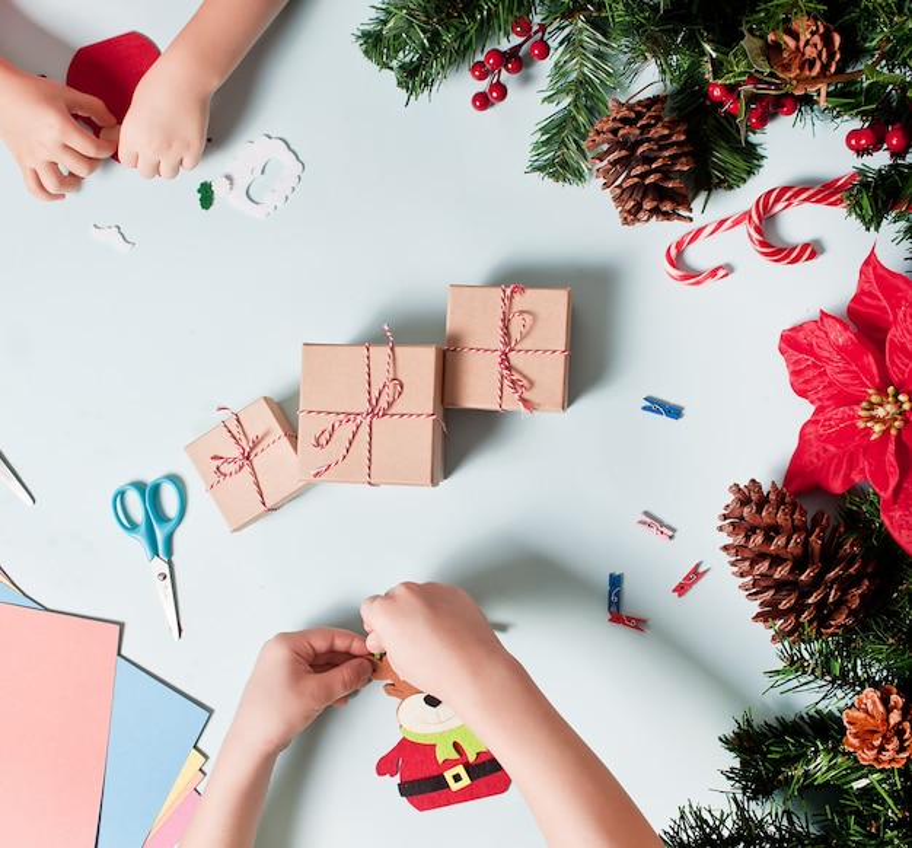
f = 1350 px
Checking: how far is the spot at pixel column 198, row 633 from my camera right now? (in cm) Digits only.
113.3

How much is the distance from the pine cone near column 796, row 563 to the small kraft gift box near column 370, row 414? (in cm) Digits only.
33.7

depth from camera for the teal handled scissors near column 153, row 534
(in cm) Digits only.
113.1

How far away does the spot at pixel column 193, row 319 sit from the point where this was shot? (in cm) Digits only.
112.7

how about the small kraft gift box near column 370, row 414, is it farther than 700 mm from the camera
yes

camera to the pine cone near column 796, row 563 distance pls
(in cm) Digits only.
98.6

